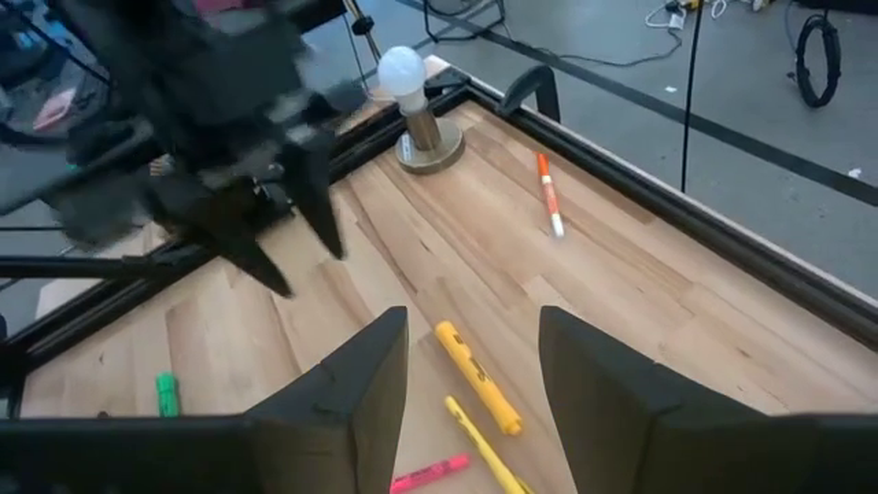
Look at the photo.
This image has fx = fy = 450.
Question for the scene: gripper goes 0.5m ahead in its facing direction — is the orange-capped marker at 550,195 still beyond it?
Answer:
no
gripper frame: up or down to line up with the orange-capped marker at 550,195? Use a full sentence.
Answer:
For pointing at the orange-capped marker at 550,195, the required vertical shift in the gripper's own frame is down.
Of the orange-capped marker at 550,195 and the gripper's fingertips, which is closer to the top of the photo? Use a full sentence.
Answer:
The orange-capped marker at 550,195 is nearer the top of the photo than the gripper's fingertips.
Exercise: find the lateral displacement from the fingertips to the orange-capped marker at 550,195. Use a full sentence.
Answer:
Seen from the wrist camera, the orange-capped marker at 550,195 is offset from the fingertips by 0.120m right.
